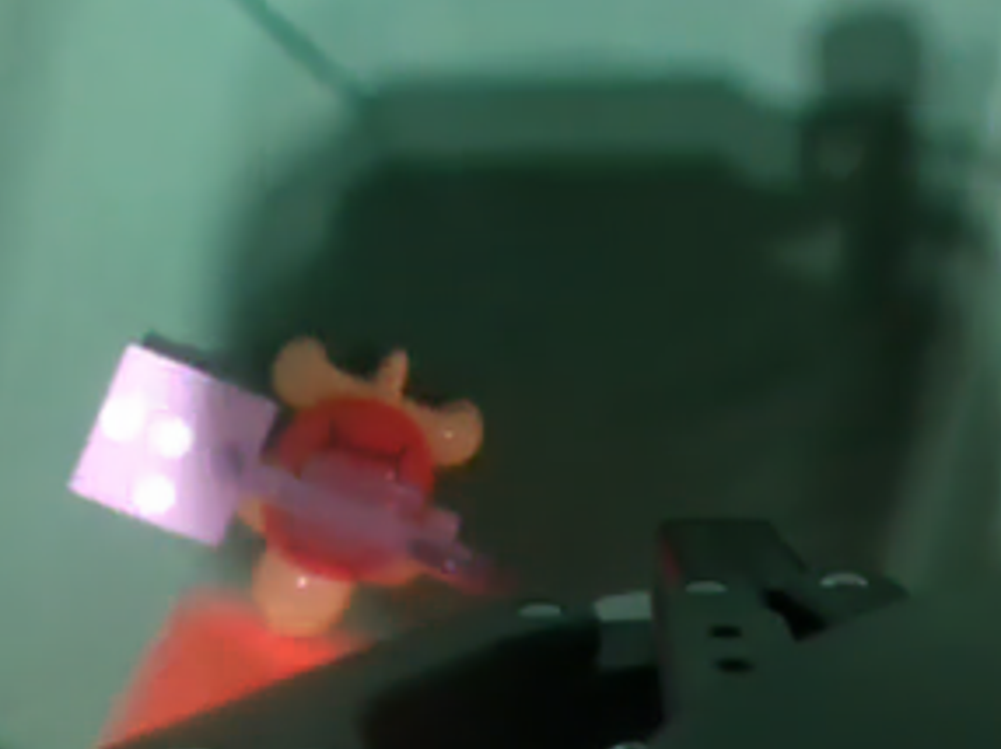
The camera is forty centimetres above the table.
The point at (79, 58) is zero centimetres above the table.
